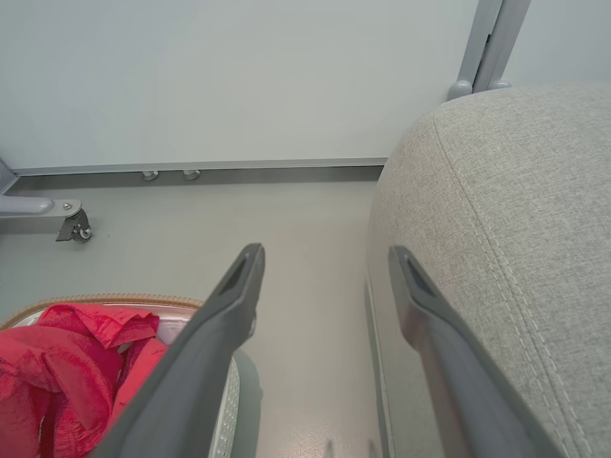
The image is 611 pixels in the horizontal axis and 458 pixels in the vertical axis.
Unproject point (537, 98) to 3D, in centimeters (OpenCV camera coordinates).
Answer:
(19.6, -11.0, 25.1)

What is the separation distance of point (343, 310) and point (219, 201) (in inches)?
14.46

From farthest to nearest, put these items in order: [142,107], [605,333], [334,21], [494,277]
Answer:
[142,107], [334,21], [494,277], [605,333]

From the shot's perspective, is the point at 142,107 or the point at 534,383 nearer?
the point at 534,383

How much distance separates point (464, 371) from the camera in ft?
0.206

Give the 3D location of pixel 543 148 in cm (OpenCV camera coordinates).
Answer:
(16.5, -5.6, 20.7)

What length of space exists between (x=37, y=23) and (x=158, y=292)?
0.464m

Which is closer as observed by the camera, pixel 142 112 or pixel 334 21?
pixel 334 21

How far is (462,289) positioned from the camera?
186 mm

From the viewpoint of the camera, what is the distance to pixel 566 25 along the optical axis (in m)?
0.443

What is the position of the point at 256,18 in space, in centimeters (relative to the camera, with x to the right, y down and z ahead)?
(-7.2, -31.4, 45.9)

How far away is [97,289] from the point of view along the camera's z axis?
0.560 metres

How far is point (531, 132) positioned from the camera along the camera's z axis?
0.723 feet

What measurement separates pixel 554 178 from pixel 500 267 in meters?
0.072

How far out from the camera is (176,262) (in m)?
0.588

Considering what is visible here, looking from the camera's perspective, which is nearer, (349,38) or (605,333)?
(605,333)

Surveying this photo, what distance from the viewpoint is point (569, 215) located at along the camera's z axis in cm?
17.0

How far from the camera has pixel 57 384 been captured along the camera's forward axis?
0.243 m

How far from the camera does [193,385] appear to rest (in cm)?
6.3

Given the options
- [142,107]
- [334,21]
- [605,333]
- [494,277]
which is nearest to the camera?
[605,333]

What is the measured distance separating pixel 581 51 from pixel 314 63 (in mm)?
431

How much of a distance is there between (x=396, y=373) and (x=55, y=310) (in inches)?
12.73

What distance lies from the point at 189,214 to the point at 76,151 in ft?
0.856
